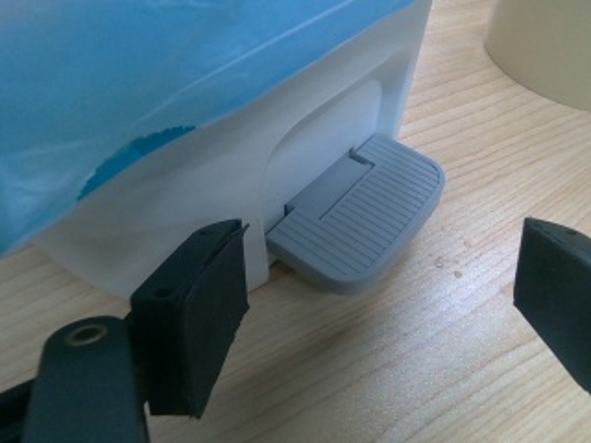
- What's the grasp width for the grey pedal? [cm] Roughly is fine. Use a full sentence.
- The estimated width of the grey pedal is 4 cm.
